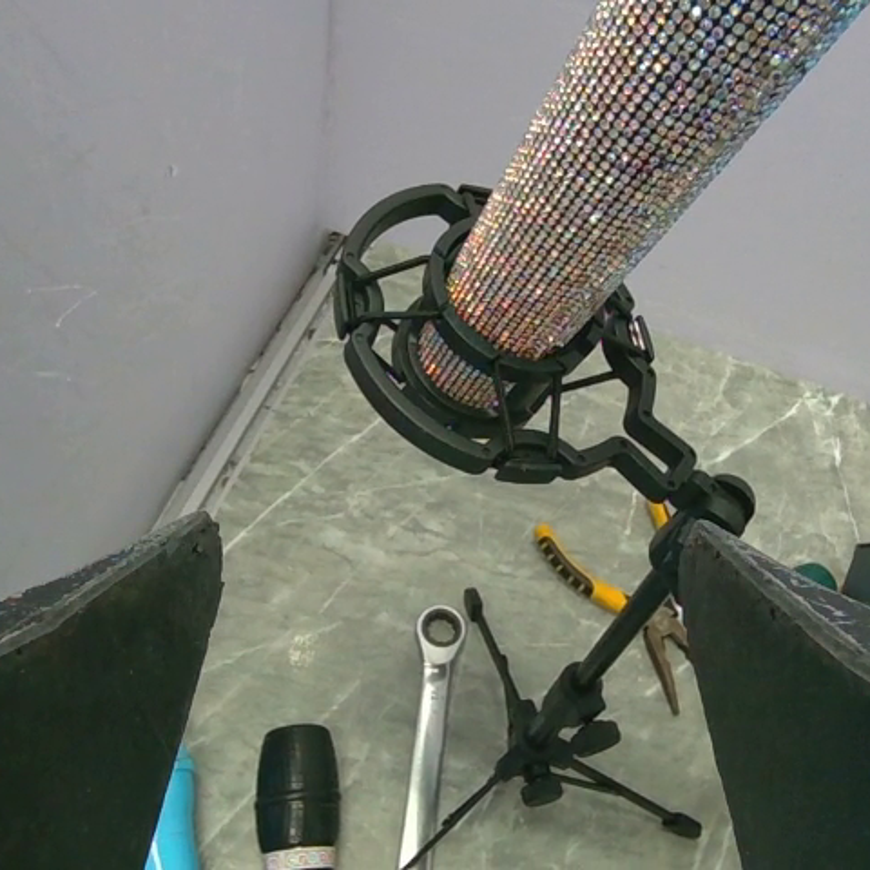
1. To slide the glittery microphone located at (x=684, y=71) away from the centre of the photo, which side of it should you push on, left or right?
left
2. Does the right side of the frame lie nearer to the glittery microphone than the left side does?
yes
